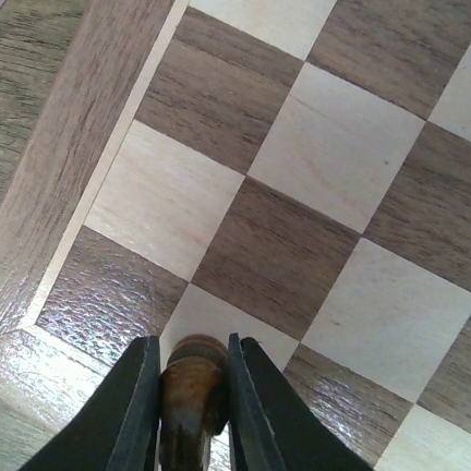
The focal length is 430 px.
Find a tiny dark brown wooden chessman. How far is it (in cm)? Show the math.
Pixel: (194, 377)
Opposite edges: (161, 402), (228, 403)
Apparent span = sqrt((228 - 161)^2 + (403 - 402)^2) = 67 px
Actual span: about 1.4 cm
Depth = focal length * actual span / apparent span = 430 * 1.4 / 67 = 9.0 cm
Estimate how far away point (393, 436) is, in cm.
10.3
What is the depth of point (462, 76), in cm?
9.4
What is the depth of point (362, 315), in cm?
10.1
